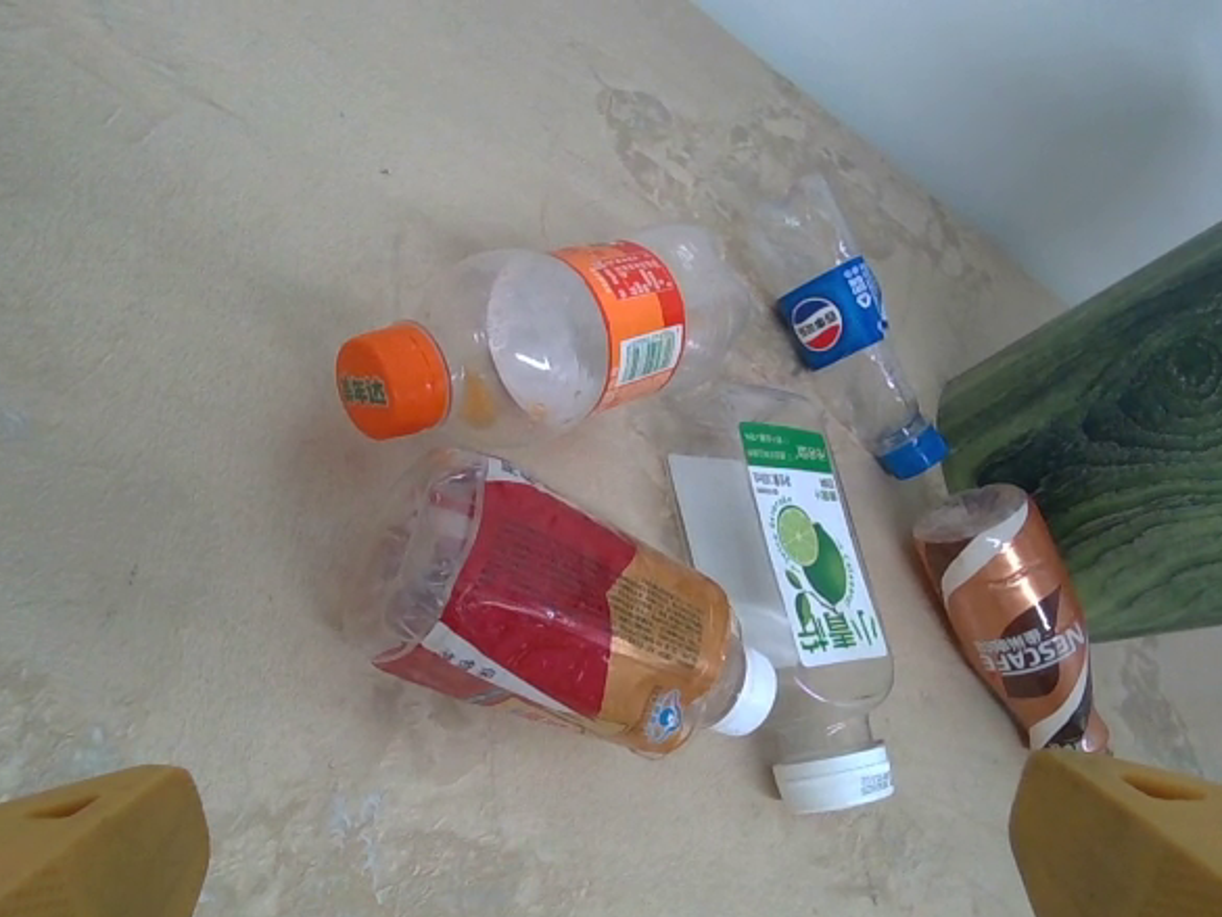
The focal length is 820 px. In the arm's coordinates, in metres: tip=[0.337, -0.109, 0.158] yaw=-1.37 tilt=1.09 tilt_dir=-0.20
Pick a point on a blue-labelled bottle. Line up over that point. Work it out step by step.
Blue-labelled bottle: at (807, 260)
Going straight down, the gripper lands at: (242, 866)
Error right in the image ≈ 0.201 m
Error up in the image ≈ 0.282 m
Image right, in the arm's axes = (cos(yaw), sin(yaw)) = (cos(-1.37), sin(-1.37)) = (0.199, -0.980)
Image up, in the arm's axes = (-sin(yaw), cos(yaw)) = (0.980, 0.199)
Move = error right × image right + error up × image up = 0.201 × (0.199, -0.980) + 0.282 × (0.980, 0.199) = (0.316, -0.141) m
Goal = tip + move = (0.337, -0.109) + (0.316, -0.141) = (0.653, -0.250) m
Length of the move = √(0.316² + (-0.141)²) = 0.346 m
Lined up before moving (within 0.02 m)? 0.346 ≥ 0.02, so no
